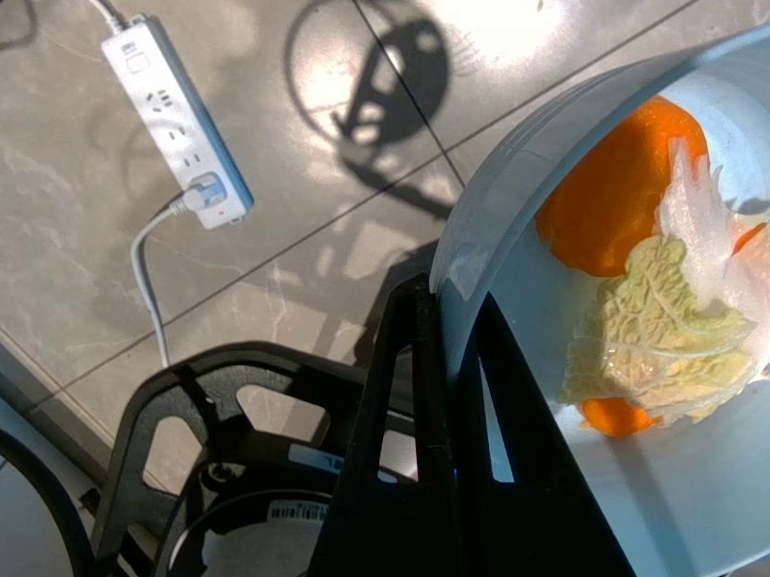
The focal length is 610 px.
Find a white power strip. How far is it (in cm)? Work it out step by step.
Pixel: (138, 50)
Edge pixels: (153, 137), (204, 108)
Apparent size = √((204 - 153)² + (137 - 108)²) = 59 px
True size ≈ 6.0 cm
Distance from the camera = focal length · true size / apparent size = 610 · 6.0 / 59 = 62.0 cm
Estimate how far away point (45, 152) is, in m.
0.67
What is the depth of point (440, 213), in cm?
68.5
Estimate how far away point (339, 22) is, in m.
0.60
